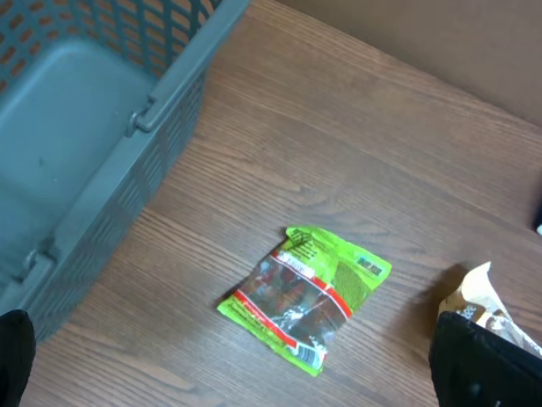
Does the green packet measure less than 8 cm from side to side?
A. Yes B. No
B
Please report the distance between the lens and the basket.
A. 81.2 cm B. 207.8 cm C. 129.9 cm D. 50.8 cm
D
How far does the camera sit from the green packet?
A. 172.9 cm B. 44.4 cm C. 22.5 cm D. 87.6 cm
B
